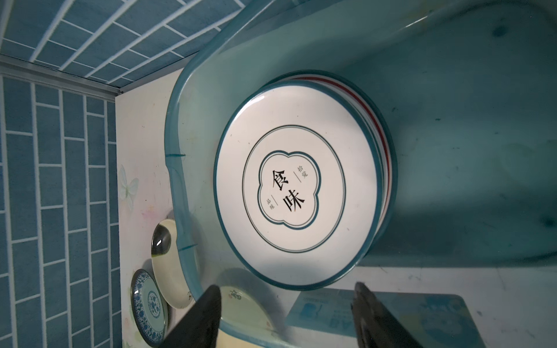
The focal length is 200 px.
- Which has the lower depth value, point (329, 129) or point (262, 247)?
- Point (329, 129).
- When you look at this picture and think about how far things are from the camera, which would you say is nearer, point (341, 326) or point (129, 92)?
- Point (341, 326).
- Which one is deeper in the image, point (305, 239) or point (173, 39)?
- Point (173, 39).
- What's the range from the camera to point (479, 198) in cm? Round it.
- 15 centimeters.
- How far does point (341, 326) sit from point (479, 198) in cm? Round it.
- 14 centimeters.
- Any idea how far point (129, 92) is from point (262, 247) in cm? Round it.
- 50 centimeters.
